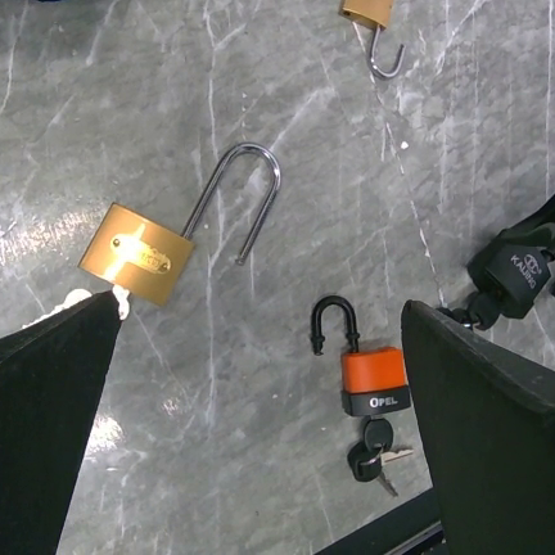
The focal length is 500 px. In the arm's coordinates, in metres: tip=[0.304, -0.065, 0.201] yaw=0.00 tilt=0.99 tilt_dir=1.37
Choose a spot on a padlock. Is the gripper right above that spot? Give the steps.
Padlock: pixel (132, 253)
Going straight down, the gripper lands at: (185, 297)
Error right in the picture ≈ -0.034 m
Error up in the picture ≈ 0.027 m
Picture right, in the arm's axes = (cos(yaw), sin(yaw)) = (cos(0.00), sin(0.00)) = (1.000, 0.000)
Picture up, in the arm's axes = (-sin(yaw), cos(yaw)) = (0.000, 1.000)
Move = error right * picture right + error up * picture up = -0.034 * (1.000, 0.000) + 0.027 * (0.000, 1.000) = (-0.034, 0.027) m
Target = tip + move = (0.304, -0.065) + (-0.034, 0.027) = (0.270, -0.038) m
Distance to move = sqrt((-0.034)^2 + 0.027^2) = 0.043 m
Lined up (within 0.02 m)? 0.043 >= 0.02, so no
